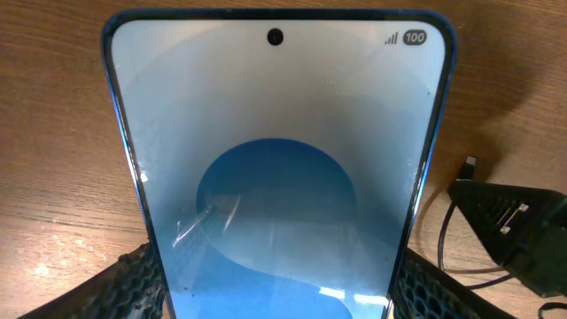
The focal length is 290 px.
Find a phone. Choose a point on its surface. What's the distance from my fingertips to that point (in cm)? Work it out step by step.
Where the fingertips would meet: at (281, 261), depth ≈ 9.5 cm
Phone: at (278, 102), depth ≈ 6.8 cm
Forward = object depth - fingertip depth = 6.8 - 9.5 = -2.7 cm
Right of the fingertips ≈ 0.0 cm
Down from the fingertips ≈ -4.7 cm
Straight-line distance = √(forward² + right² + down²) = √((-2.7)² + 0.0² + (-4.7)²) = 5.4 cm
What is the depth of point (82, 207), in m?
0.28
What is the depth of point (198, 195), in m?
0.08
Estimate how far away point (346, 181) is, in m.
0.08
